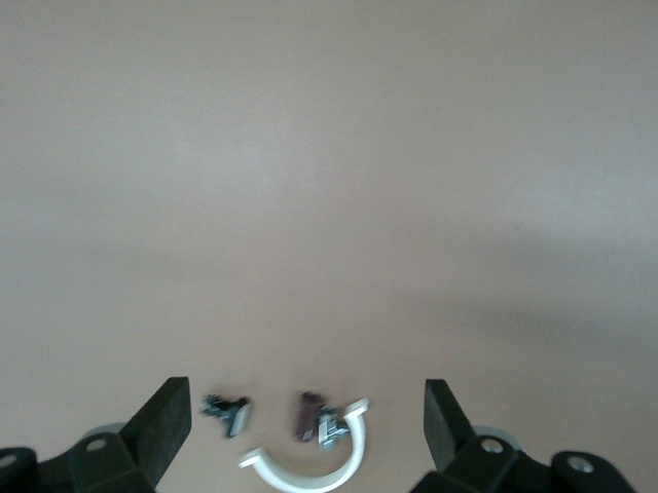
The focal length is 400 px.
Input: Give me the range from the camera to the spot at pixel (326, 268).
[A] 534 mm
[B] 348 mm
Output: [A]
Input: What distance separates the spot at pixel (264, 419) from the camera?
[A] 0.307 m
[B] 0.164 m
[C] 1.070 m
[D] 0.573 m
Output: [D]
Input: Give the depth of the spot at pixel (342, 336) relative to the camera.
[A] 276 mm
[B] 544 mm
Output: [B]
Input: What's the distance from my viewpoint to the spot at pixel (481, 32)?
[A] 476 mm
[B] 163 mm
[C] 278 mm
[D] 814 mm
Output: [A]
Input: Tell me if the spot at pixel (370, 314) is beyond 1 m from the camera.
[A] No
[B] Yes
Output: [A]
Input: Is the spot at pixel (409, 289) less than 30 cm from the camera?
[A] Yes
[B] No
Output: [B]
